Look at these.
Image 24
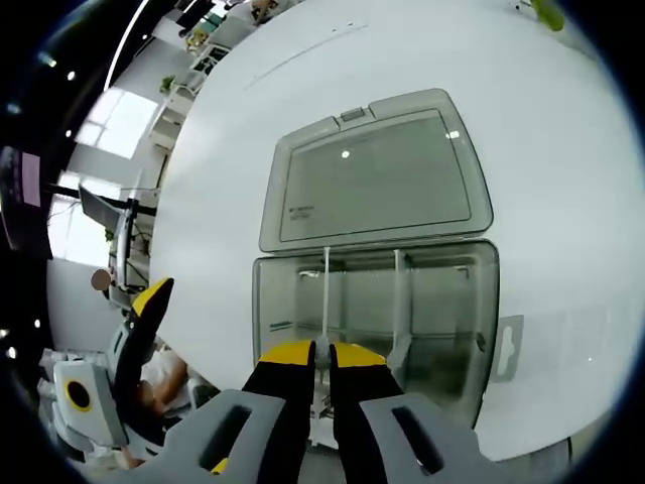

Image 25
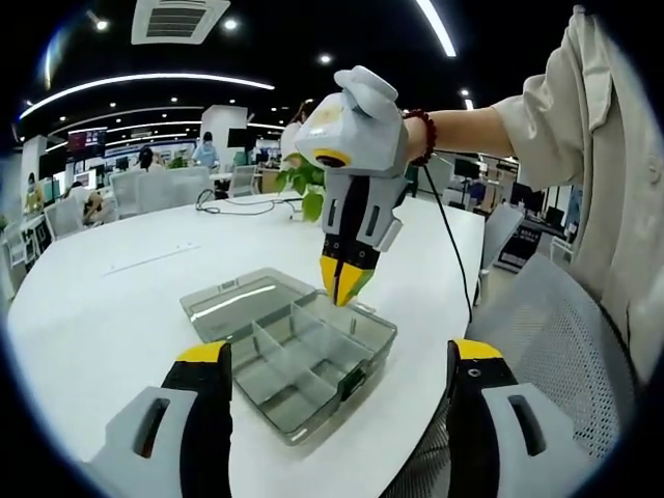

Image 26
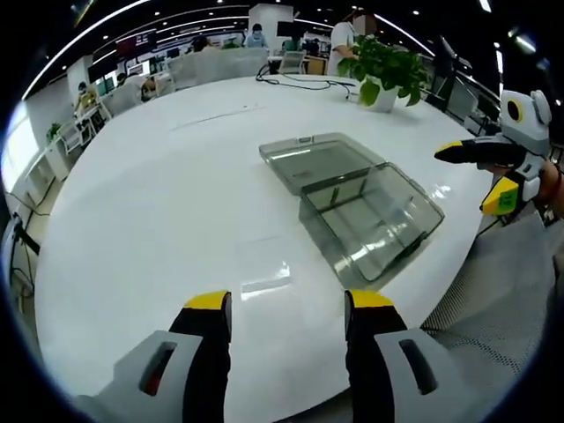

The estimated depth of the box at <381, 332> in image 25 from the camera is 22.8 cm.
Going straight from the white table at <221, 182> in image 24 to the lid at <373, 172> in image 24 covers 26.2 cm.
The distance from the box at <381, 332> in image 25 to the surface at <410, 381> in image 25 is 6.8 cm.
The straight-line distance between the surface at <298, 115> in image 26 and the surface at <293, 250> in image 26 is 37.4 cm.
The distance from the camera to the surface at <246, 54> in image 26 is 77.2 cm.
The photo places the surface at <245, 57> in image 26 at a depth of 78.5 cm.
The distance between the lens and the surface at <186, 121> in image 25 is 410.3 cm.
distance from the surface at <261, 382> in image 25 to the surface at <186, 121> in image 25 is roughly 662.2 cm
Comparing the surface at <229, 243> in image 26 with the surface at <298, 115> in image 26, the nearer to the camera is the surface at <229, 243> in image 26.
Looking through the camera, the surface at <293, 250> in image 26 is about 19.4 cm away.
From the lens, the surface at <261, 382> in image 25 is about 18.4 cm away.
